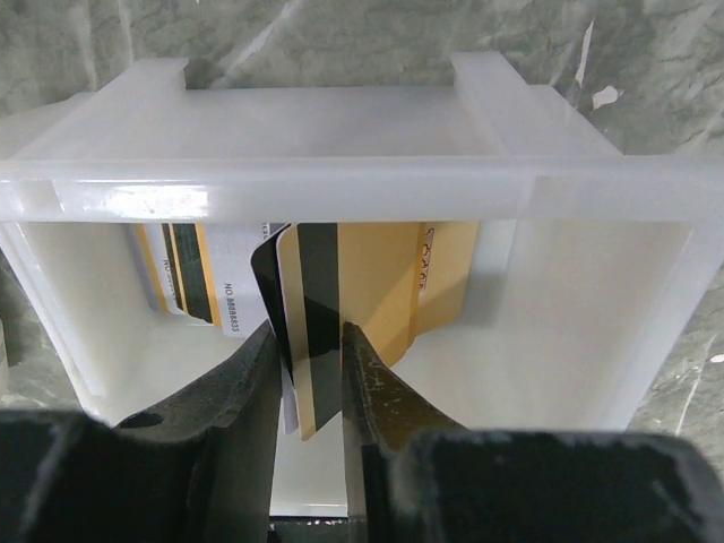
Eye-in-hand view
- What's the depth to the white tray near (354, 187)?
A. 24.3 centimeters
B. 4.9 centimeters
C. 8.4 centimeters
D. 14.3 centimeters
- C
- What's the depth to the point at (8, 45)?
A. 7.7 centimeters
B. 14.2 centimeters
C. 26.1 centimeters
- B
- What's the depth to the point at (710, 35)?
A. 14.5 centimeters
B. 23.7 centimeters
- A
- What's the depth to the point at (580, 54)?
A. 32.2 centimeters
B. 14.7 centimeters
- B
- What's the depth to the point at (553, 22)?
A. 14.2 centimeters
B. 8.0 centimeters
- A
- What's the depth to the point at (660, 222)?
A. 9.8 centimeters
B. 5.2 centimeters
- A
